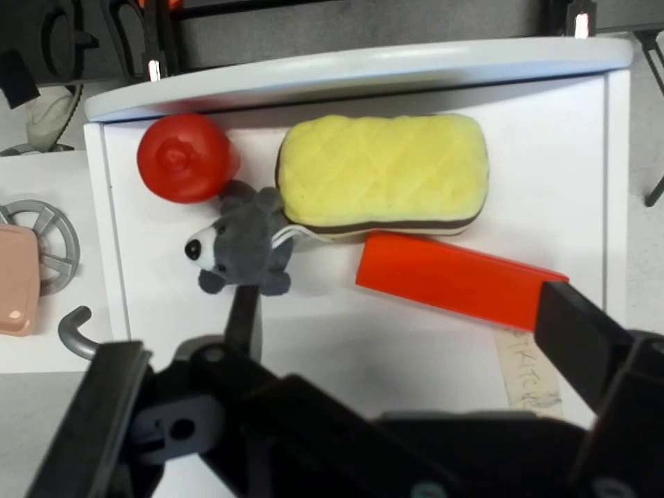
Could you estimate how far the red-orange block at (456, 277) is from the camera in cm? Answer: around 23.6 centimeters
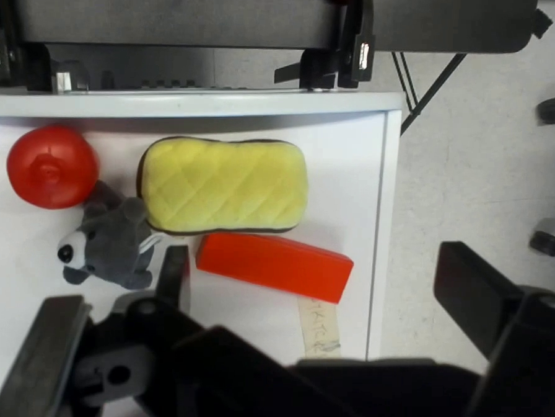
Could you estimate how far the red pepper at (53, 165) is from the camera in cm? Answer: around 19.7 centimeters
